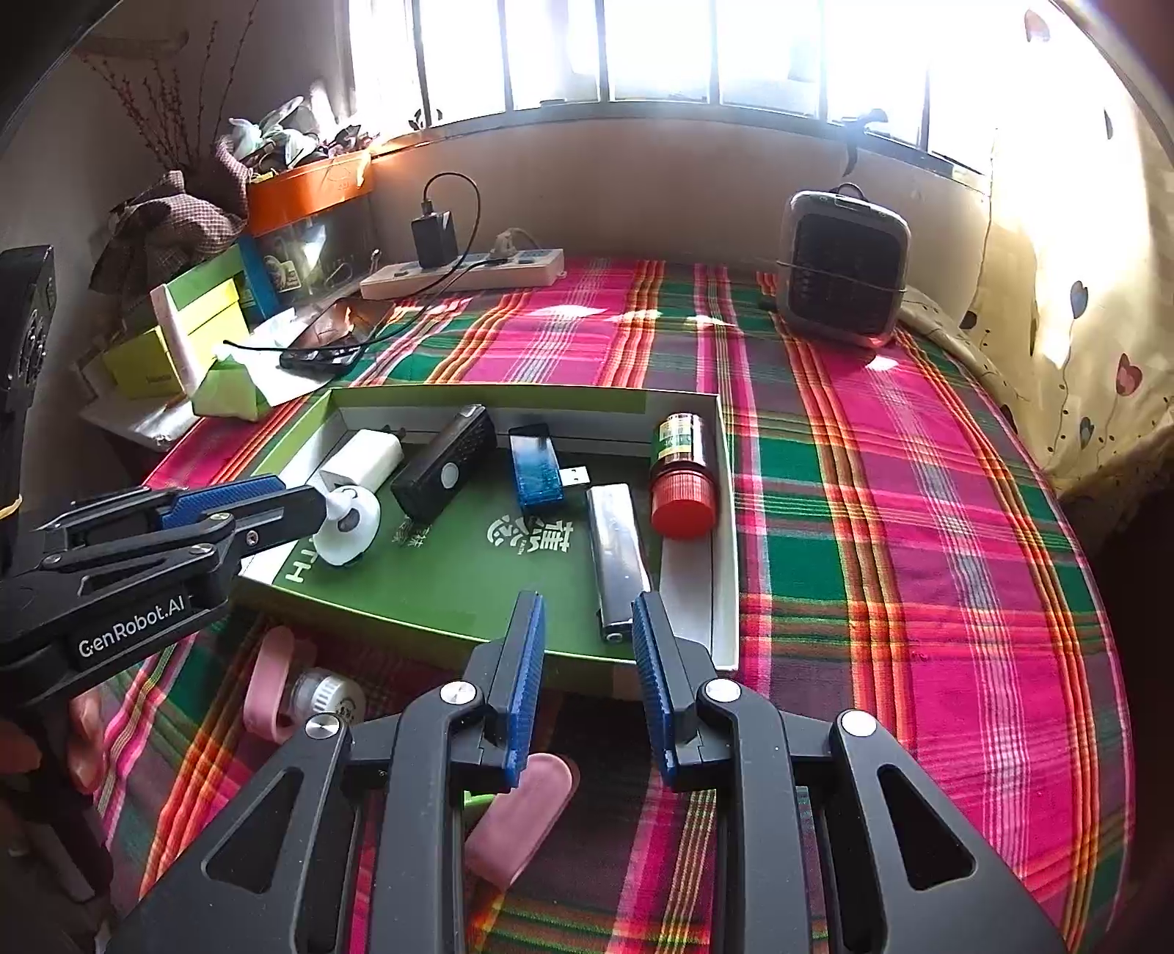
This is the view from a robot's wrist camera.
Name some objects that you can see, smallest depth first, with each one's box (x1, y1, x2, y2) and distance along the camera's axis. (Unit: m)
- pink plastic object: [464, 753, 578, 891], 0.104 m
- pink plastic object: [243, 626, 315, 744], 0.143 m
- silver metal lighter: [586, 484, 652, 643], 0.176 m
- green cardboard box: [236, 385, 739, 698], 0.188 m
- black power adapter: [390, 404, 497, 524], 0.205 m
- blue USB flash drive: [508, 424, 564, 514], 0.210 m
- gray portable heater: [776, 184, 911, 349], 0.300 m
- orange planter: [247, 150, 373, 236], 0.417 m
- white power strip: [360, 249, 565, 300], 0.444 m
- black power adapter: [411, 198, 459, 270], 0.458 m

